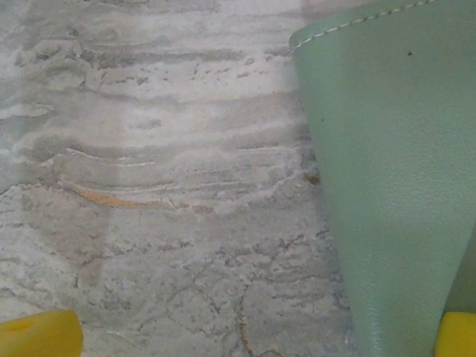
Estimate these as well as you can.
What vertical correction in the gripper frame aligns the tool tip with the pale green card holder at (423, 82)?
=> 6.0 cm up.
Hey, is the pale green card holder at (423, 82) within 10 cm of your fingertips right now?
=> Yes.
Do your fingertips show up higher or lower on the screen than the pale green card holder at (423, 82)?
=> Lower.
